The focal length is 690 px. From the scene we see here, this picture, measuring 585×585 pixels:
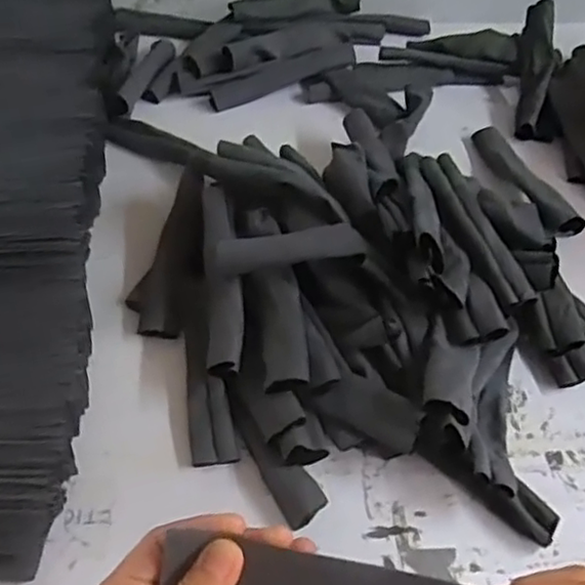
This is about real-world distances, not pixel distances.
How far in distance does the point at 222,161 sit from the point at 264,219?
0.229 ft

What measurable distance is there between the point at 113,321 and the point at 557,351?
387 mm

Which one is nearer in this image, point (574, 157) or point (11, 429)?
point (11, 429)

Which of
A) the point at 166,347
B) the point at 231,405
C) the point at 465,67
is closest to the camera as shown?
the point at 231,405

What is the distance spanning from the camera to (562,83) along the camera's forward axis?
831 millimetres

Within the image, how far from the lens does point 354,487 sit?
535 mm

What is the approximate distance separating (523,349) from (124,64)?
1.889 ft

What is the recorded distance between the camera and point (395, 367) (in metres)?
0.563

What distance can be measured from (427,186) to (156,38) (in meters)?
0.468

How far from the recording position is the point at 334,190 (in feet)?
2.122

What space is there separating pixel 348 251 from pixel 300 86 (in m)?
0.376

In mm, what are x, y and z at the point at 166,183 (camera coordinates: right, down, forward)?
(-136, -117, 743)

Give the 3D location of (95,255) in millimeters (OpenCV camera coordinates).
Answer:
(-195, -36, 677)

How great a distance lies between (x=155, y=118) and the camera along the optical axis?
81.7 centimetres

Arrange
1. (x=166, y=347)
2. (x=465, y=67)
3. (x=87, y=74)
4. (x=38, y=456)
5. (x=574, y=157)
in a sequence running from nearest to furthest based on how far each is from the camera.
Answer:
(x=38, y=456) < (x=166, y=347) < (x=87, y=74) < (x=574, y=157) < (x=465, y=67)

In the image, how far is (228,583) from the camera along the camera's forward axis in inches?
12.86

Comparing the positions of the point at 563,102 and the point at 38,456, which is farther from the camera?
the point at 563,102

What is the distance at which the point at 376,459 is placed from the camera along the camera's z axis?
1.797 ft

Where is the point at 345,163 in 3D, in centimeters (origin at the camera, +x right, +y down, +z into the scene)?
(4.7, -11.5, 62.1)

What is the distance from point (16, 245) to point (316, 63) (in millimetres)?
467

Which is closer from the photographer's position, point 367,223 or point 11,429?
point 11,429

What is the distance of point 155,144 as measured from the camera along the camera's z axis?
0.760 m

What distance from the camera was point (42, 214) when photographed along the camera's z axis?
1.877 ft
